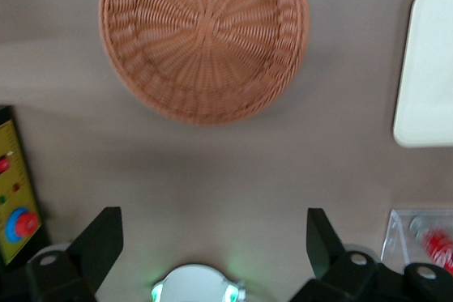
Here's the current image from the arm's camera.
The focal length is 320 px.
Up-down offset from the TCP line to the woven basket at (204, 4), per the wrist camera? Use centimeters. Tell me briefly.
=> 15.9 centimeters up relative to the gripper axis.
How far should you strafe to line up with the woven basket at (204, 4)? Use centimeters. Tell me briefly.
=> Just about 3.9 centimeters left.
